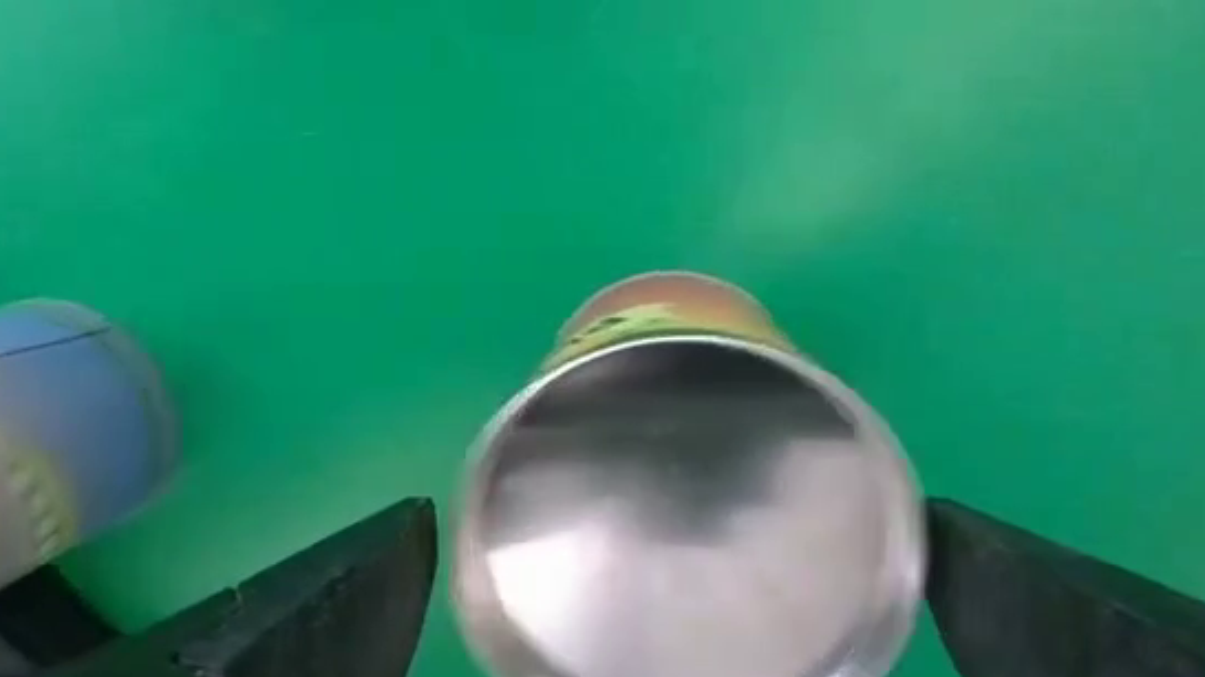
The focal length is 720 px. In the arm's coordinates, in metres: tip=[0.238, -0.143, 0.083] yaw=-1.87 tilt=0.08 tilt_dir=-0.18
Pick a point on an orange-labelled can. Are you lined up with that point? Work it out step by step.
Orange-labelled can: at (687, 550)
Spot straight below the gripper: (679, 527)
Error right in the image: about 0.001 m
Error up in the image: about 0.000 m
Image right, in the arm's axes = (cos(yaw), sin(yaw)) = (cos(-1.87), sin(-1.87)) = (-0.295, -0.956)
Image up, in the arm's axes = (-sin(yaw), cos(yaw)) = (0.956, -0.295)
Move = error right * image right + error up * image up = 0.001 * (-0.295, -0.956) + 0.000 * (0.956, -0.295) = (0.000, -0.001) m
Target = tip + move = (0.238, -0.143) + (0.000, -0.001) = (0.238, -0.144) m
Length of the move = sqrt(0.000^2 + (-0.001)^2) = 0.001 m
Lined up (within 0.02 m)? 0.001 < 0.02, so yes
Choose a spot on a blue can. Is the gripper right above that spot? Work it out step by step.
Blue can: at (12, 477)
Spot straight below the gripper: (679, 527)
Error right in the image: about -0.148 m
Error up in the image: about -0.011 m (measured in the arm's xy plane; from this camera angle, the point appears above the landing spot)
Image right, in the arm's axes = (cos(yaw), sin(yaw)) = (cos(-1.87), sin(-1.87)) = (-0.295, -0.956)
Image up, in the arm's axes = (-sin(yaw), cos(yaw)) = (0.956, -0.295)
Move = error right * image right + error up * image up = -0.148 * (-0.295, -0.956) + (-0.011) * (0.956, -0.295) = (0.033, 0.145) m
Target = tip + move = (0.238, -0.143) + (0.033, 0.145) = (0.271, 0.002) m
Length of the move = sqrt(0.033^2 + 0.145^2) = 0.149 m
Lined up (within 0.02 m)? 0.149 >= 0.02, so no
